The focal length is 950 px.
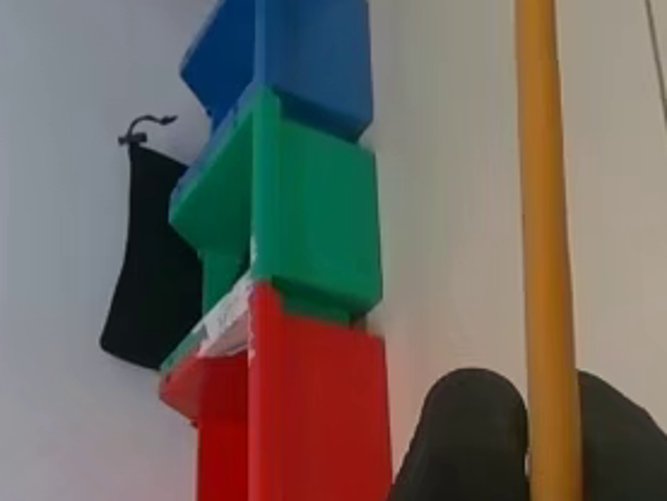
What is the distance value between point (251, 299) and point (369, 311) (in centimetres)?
8.7

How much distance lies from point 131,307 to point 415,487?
0.617m

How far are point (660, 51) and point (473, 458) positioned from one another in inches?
13.29

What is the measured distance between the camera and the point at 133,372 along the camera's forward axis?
664mm

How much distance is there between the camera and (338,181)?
564mm

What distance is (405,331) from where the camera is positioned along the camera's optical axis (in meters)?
0.511

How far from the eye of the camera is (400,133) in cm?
57.2

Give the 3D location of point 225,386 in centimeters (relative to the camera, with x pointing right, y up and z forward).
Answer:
(-6.4, -8.3, 57.9)

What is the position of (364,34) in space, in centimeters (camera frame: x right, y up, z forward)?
(2.2, 14.2, 64.6)

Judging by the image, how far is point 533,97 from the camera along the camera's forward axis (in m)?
0.085

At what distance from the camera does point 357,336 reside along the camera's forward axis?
1.690ft

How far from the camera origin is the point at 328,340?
502 mm

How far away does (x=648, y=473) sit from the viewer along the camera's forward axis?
6.7cm

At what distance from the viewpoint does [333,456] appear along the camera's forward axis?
46.6 cm

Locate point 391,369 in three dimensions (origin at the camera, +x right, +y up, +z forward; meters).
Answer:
(0.032, -0.066, 0.514)
